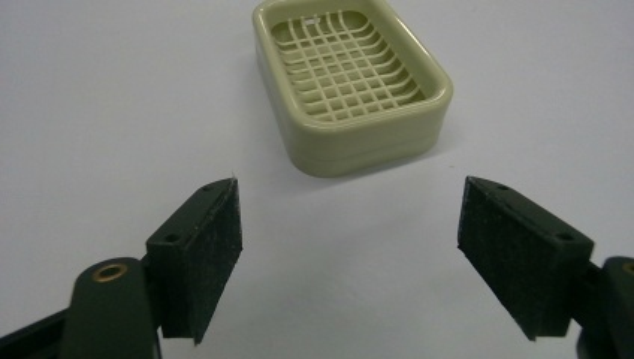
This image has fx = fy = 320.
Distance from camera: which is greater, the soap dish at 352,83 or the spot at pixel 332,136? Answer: Depth comparison of the soap dish at 352,83 and the spot at pixel 332,136: the farther is the soap dish at 352,83.
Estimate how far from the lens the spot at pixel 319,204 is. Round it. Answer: The estimated depth of the spot at pixel 319,204 from the camera is 16 centimetres.
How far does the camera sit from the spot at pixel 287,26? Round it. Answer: The z-distance from the camera to the spot at pixel 287,26 is 21 centimetres.
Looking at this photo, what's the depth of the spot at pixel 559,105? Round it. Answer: The camera is separated from the spot at pixel 559,105 by 19 centimetres.
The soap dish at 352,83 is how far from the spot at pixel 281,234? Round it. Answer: In the real scene, the spot at pixel 281,234 and the soap dish at 352,83 are separated by 9 centimetres, point to point.
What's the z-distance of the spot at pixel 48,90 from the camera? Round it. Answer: From the lens, the spot at pixel 48,90 is about 21 centimetres away.
